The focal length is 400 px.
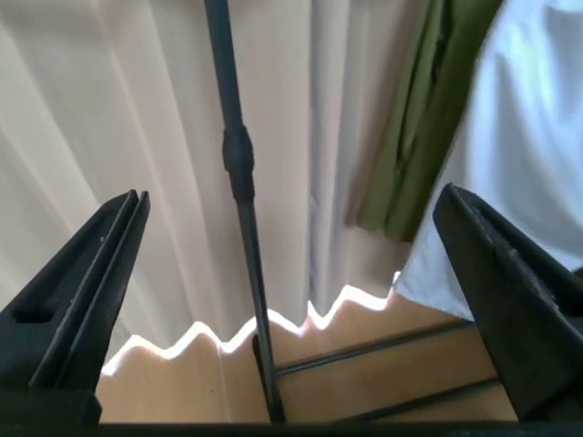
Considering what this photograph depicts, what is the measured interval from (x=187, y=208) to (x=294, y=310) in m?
0.504

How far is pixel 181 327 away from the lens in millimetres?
1108

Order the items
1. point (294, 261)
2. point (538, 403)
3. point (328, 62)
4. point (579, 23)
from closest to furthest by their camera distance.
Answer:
point (538, 403)
point (579, 23)
point (328, 62)
point (294, 261)

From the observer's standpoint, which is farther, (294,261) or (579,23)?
(294,261)

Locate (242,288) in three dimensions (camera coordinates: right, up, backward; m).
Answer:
(-0.133, -0.183, -1.037)

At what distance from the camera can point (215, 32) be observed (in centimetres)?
39.7

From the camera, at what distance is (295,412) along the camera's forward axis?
3.378 ft

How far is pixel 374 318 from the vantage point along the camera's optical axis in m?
1.205

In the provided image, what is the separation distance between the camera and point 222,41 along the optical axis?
40.4 cm

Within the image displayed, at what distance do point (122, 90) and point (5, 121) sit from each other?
7.25 inches

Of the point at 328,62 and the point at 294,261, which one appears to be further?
the point at 294,261

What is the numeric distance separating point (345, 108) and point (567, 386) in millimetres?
674

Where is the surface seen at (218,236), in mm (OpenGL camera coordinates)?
(-165, -39, -866)

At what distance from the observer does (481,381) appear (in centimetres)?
108.2

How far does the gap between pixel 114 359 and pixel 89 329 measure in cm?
113.7

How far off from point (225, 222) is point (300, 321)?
0.465m

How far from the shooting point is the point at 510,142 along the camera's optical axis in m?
0.580

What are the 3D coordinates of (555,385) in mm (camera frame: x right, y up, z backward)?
(77, -49, -122)

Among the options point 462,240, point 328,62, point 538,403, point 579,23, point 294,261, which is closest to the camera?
point 538,403

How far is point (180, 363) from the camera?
1115mm

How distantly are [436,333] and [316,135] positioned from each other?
740 mm

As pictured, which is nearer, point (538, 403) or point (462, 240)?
point (538, 403)

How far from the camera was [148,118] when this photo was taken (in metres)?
0.643
